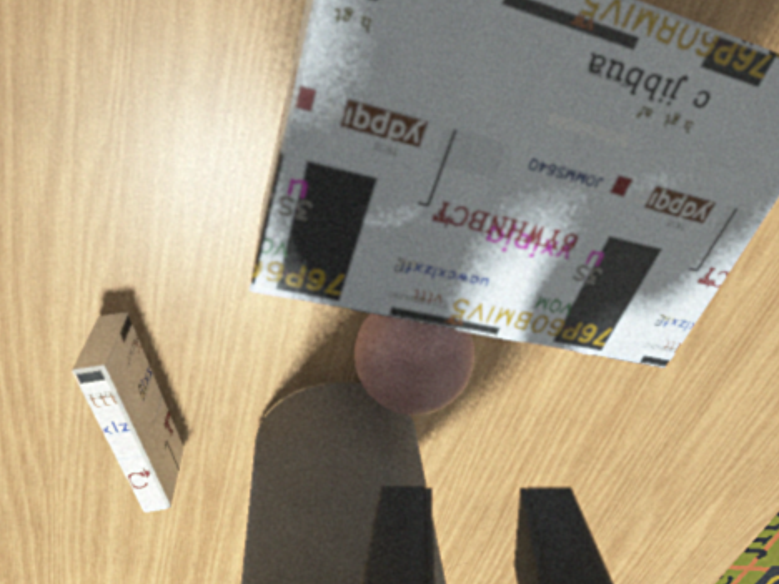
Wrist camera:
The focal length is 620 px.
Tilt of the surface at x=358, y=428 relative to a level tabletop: 90 deg
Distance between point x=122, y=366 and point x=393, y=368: 7.2 centimetres
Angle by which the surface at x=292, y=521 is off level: 90 deg
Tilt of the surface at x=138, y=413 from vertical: 0 deg
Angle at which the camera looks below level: 56 deg
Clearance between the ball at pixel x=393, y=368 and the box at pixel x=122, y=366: 6.1 centimetres
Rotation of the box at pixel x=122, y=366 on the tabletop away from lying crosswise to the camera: 84 deg
